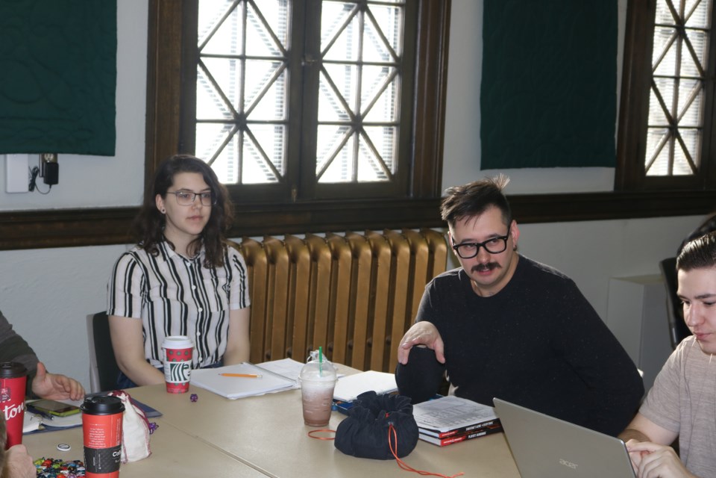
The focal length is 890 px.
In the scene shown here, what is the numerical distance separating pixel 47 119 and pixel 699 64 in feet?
12.5

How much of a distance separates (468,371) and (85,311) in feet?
5.32

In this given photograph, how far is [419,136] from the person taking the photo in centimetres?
427

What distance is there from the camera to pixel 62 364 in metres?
3.42

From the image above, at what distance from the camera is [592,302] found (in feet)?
16.6

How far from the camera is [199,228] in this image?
301 centimetres

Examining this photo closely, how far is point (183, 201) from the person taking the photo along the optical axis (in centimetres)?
302

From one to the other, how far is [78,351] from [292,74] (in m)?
1.49

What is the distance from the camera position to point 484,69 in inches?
171

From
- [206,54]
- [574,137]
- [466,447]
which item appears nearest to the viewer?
[466,447]

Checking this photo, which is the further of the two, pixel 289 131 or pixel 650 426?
pixel 289 131

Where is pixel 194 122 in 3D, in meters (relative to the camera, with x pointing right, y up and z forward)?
(-0.68, 0.48, 3.66)

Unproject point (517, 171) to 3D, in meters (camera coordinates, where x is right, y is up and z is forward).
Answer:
(0.84, 0.35, 4.65)

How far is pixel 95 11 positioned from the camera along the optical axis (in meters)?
3.27

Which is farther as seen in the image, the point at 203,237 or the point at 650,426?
the point at 203,237

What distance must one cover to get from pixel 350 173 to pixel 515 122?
0.95 m

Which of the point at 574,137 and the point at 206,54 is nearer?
the point at 206,54

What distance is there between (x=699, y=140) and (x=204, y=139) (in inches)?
125

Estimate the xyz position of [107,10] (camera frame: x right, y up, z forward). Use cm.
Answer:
(-93, 85, 329)

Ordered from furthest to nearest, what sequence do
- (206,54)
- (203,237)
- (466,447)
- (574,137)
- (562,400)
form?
(574,137)
(206,54)
(203,237)
(562,400)
(466,447)

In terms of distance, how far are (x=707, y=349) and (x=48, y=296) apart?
7.85 ft

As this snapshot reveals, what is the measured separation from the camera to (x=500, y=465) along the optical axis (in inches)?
75.3

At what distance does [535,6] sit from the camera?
14.7 feet
